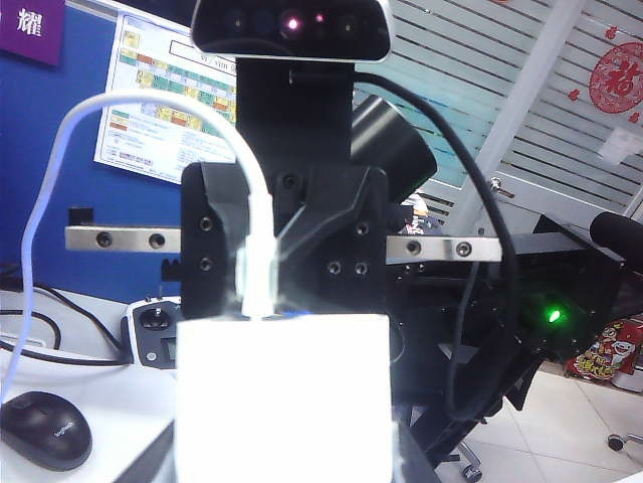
Distance, the surface at column 296, row 198 to the surface at column 211, row 297? No need to be exact. It comes to 0.05 m.
Which is at a greater distance from the camera, the surface at column 332, row 261 or the surface at column 270, row 399? Looks like the surface at column 332, row 261.
Check whether the surface at column 256, row 290 lies at a greater depth than the surface at column 459, row 195. no
Guess how far the surface at column 573, row 120 is from the lens. No need to be exact. Estimated at 1.86 m.
Between the surface at column 332, row 261 and the surface at column 573, row 120, how far is it? No need to be exact. Straight line: 2.02 m.
